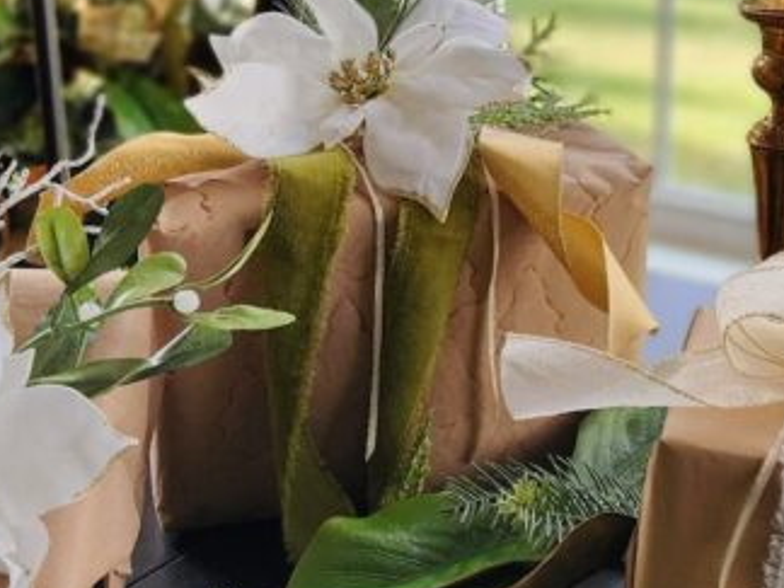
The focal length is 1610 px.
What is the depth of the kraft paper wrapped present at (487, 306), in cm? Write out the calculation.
Opposite edges: (154, 246), (647, 246)
Real size ≈ 21.5 cm
Size in pixels = 647 - 154 = 493 px
Depth = focal length * real size / size in pixels = 1610 * 21.5 / 493 = 70.2 cm
